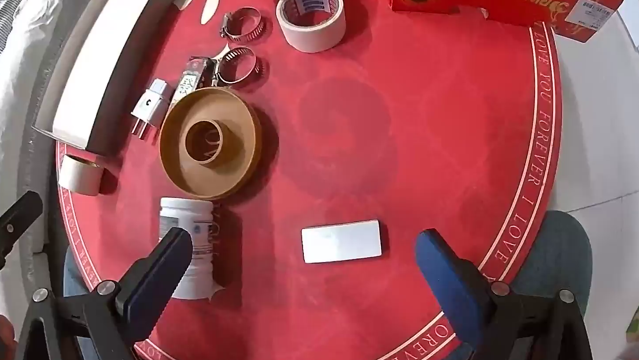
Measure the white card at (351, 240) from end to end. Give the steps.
Physical size ≈ 5.0 cm
Edges: (302, 246), (381, 237)
Size in the image = √((381 - 302)² + (246 - 237)²) = 80 px
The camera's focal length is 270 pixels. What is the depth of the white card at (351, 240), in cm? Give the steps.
Distance from the camera = focal length × physical size / size in the image = 270 × 5.0 / 80 = 16.9 cm
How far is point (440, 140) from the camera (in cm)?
17.2
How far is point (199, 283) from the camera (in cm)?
16.1
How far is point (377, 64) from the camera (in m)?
0.193
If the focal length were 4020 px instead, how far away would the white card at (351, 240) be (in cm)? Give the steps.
Distance from the camera = focal length × physical size / size in the image = 4020 × 5.0 / 80 = 251.2 cm
